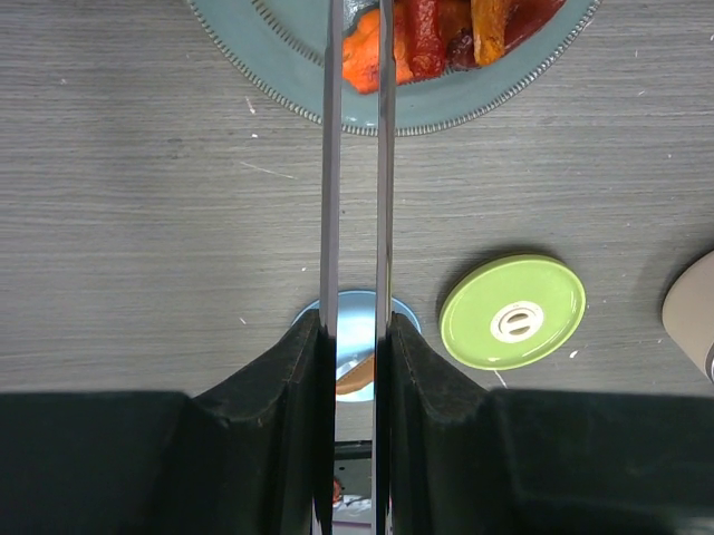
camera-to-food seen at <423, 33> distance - 8 in.
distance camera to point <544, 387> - 17 in.
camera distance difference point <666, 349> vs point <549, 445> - 15 in.
